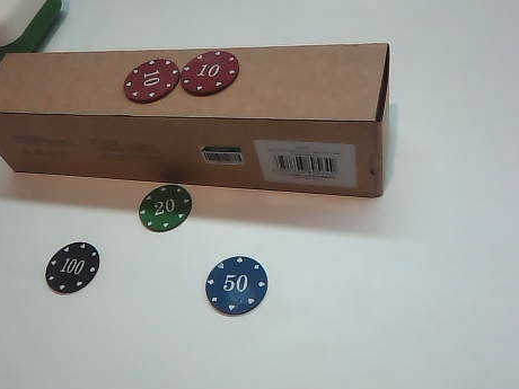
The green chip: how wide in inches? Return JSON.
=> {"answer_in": 1.5}
